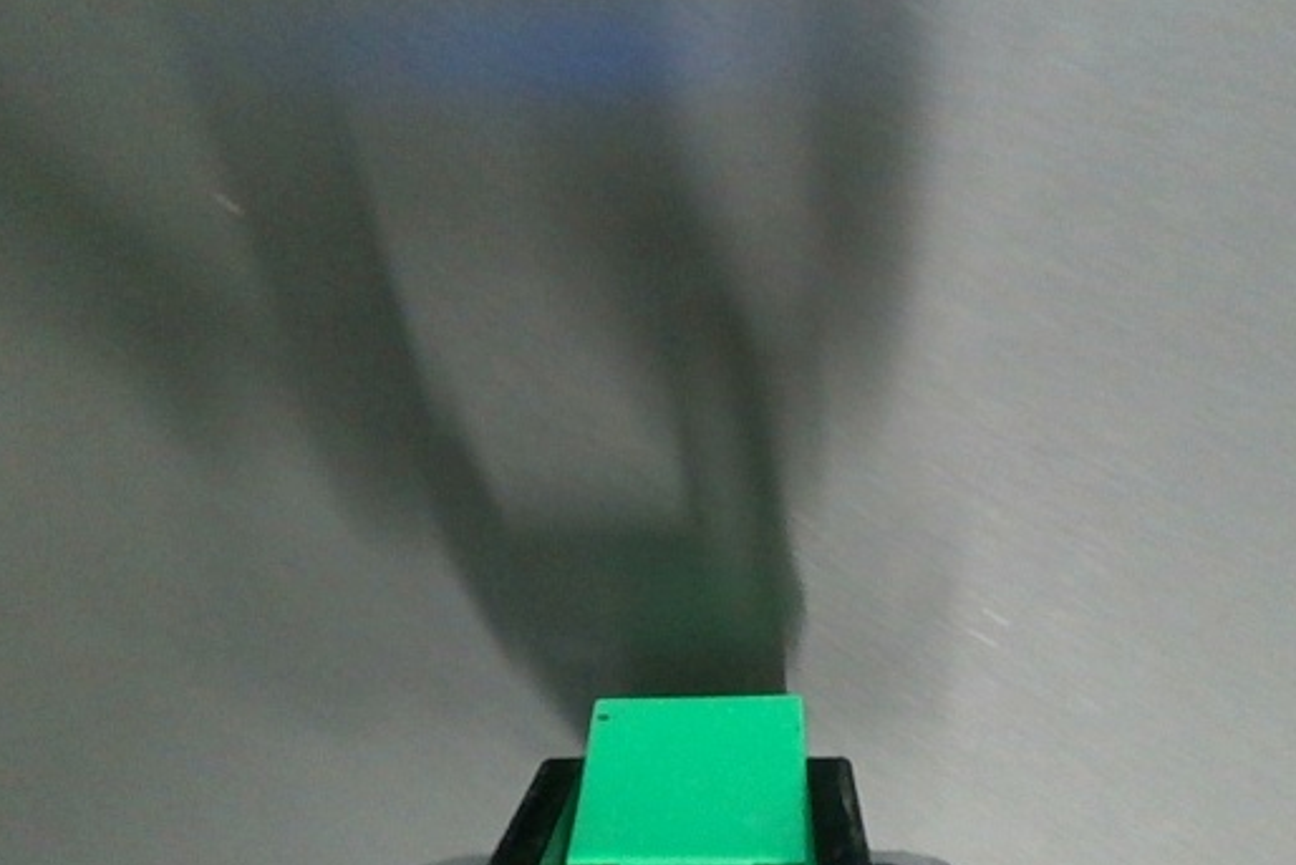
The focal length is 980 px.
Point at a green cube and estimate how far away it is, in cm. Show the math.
Pixel: (692, 841)
Edge pixels: (568, 854), (810, 854)
Size in the image = 810 - 568 = 242 px
True size ≈ 3.3 cm
Depth = focal length * true size / size in the image = 980 * 3.3 / 242 = 13.4 cm
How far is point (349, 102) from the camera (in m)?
0.119
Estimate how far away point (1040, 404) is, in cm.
14.2
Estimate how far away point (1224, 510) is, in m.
0.152
